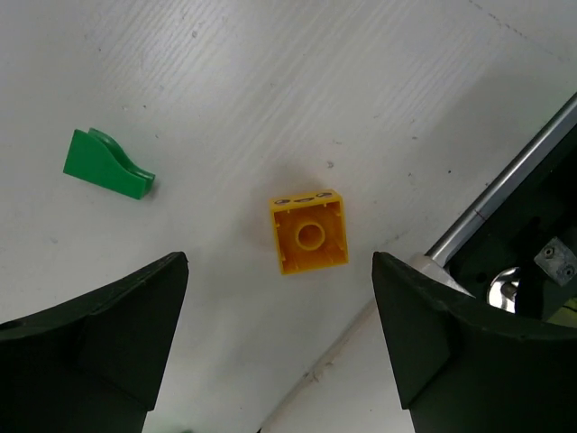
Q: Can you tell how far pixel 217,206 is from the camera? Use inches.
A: 6.6
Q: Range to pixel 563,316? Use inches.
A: 7.9
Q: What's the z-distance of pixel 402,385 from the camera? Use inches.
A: 4.4
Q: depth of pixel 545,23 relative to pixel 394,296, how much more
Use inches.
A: 1.6
